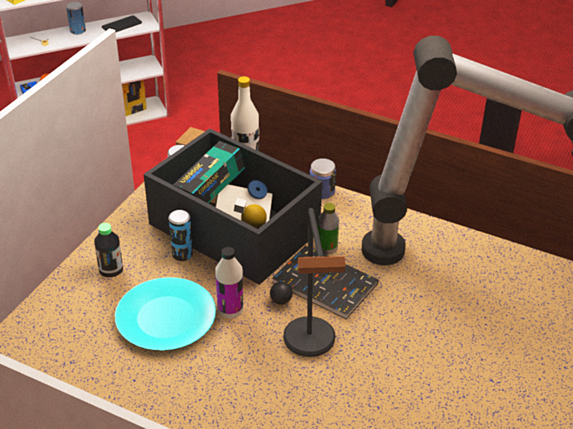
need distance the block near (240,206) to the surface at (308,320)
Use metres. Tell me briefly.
roughly 0.37 m
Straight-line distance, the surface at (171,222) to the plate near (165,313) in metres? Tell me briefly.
Approximately 0.23 m.
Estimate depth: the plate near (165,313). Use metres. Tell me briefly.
Looks like 2.34 m.
